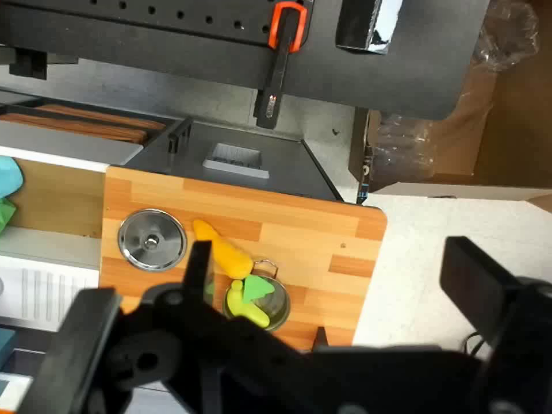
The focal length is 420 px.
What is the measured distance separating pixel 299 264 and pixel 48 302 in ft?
1.276

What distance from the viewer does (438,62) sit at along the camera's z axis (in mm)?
536

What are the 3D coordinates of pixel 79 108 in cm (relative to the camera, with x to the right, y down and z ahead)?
(-47.7, -24.0, 100.7)

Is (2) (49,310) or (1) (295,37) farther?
(2) (49,310)

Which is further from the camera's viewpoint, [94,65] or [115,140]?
[94,65]

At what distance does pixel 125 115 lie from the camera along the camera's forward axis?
3.344 feet

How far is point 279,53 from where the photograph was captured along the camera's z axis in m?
0.495

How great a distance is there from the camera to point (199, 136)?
0.889m

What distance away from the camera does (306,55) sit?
52.6 cm

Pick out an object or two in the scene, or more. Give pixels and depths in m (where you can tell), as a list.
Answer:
- yellow-green toy (248, 311)
- orange-yellow squash (226, 252): 0.559 m
- counter (227, 207): 0.583 m

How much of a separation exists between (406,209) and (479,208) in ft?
0.670

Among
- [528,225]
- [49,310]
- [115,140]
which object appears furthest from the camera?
[528,225]

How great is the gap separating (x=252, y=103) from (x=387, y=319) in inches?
31.05

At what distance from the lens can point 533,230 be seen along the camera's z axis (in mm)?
1245

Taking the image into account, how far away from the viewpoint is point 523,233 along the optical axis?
124.8 cm

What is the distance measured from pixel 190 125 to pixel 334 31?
1.501ft

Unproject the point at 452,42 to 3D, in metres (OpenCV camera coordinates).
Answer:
(0.216, -0.202, 0.528)

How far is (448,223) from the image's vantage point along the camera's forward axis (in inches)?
48.40
